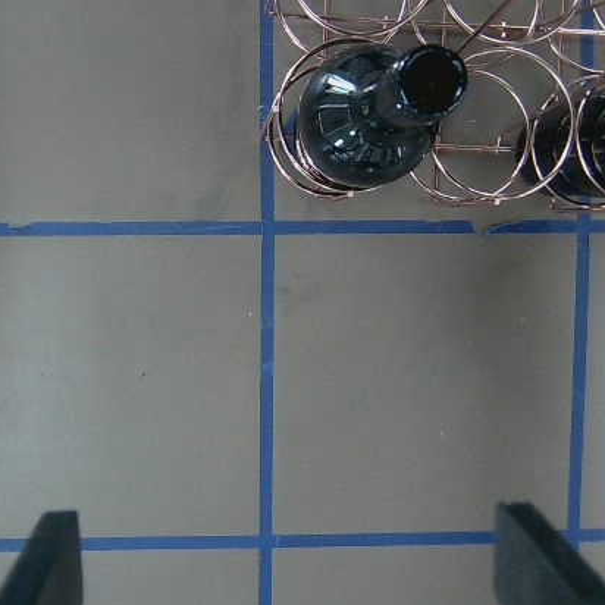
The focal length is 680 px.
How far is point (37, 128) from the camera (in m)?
0.495
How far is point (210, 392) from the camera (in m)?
0.512
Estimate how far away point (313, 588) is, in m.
0.523
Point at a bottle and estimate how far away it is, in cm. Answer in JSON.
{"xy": [373, 104], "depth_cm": 29.3}
